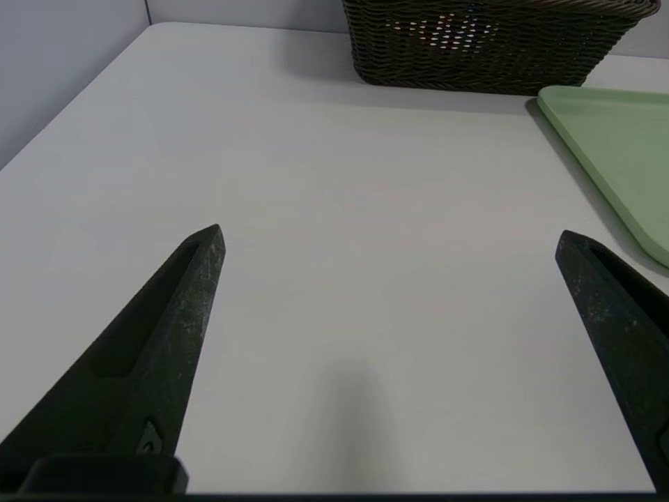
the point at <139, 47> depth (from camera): 0.487 metres
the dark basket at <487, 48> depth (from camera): 0.410 metres
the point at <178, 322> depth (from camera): 0.091 metres
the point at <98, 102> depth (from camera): 0.391 metres
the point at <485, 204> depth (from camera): 0.306 metres
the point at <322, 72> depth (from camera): 0.461 metres
